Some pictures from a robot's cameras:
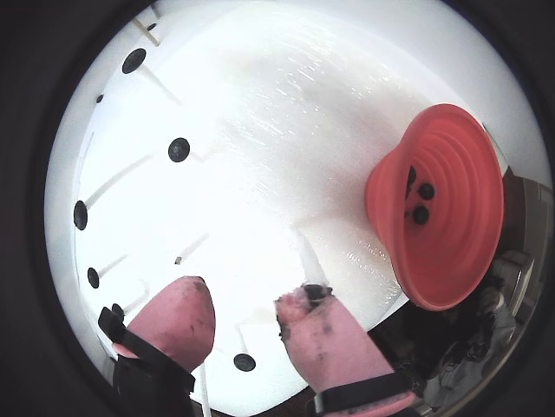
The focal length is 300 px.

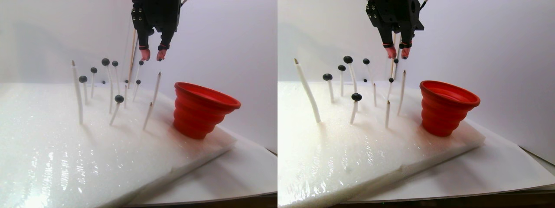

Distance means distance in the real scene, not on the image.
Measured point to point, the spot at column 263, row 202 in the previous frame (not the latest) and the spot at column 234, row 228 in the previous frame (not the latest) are 2 centimetres apart.
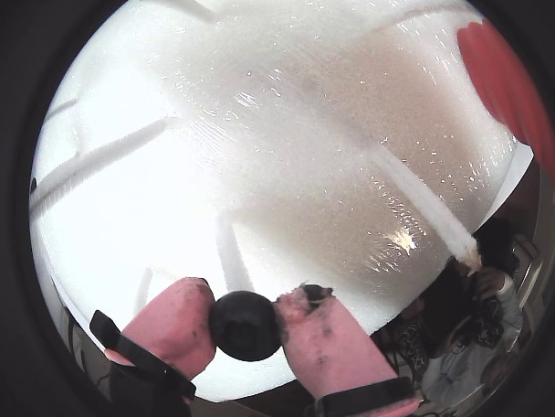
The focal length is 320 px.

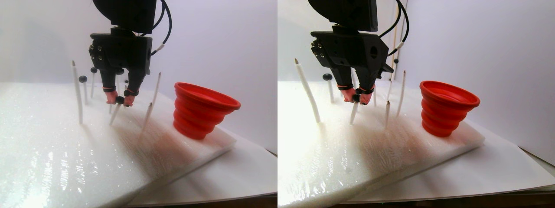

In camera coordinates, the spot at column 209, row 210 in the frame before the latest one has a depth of 16 centimetres.
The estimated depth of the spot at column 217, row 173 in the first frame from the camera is 16 centimetres.
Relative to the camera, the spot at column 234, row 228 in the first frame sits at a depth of 16 centimetres.
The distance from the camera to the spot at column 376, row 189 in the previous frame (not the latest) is 17 centimetres.
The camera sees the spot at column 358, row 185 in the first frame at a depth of 16 centimetres.
